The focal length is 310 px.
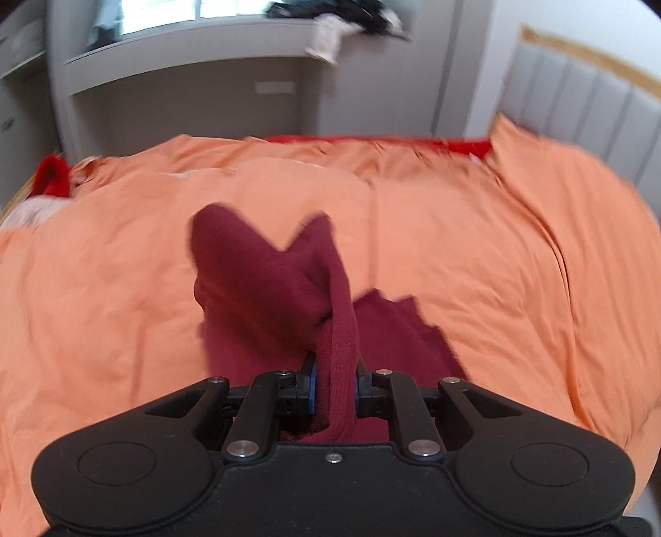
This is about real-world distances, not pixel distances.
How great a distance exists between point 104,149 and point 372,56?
170.6 cm

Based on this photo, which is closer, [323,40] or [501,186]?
[501,186]

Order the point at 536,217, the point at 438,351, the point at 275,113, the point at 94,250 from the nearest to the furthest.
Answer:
the point at 438,351, the point at 94,250, the point at 536,217, the point at 275,113

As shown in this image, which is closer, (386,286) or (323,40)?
(386,286)

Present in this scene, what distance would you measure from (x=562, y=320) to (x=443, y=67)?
1740 mm

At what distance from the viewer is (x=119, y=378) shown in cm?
27.6

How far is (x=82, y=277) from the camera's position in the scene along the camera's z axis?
0.346 metres

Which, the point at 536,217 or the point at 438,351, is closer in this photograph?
the point at 438,351

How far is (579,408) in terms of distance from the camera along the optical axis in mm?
303

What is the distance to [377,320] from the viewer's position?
34.8cm

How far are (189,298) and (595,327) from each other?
0.621 metres

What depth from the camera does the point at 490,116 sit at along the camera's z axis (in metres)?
1.565

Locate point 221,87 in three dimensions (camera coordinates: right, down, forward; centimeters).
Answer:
(-72.9, -123.5, 158.2)

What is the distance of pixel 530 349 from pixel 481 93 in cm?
191.7

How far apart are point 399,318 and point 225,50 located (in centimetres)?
149.5

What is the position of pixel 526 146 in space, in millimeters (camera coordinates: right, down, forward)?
(550, -389, 702)

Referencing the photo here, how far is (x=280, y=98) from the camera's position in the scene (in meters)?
1.786

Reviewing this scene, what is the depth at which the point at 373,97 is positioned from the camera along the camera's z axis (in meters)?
1.500

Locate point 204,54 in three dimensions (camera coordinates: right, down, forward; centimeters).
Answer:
(-62.6, -108.0, 107.2)

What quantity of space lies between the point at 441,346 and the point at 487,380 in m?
0.064

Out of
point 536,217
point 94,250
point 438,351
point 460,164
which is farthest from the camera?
point 460,164

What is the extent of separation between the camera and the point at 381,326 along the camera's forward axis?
0.341 m

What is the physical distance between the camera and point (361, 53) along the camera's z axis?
50.80 inches
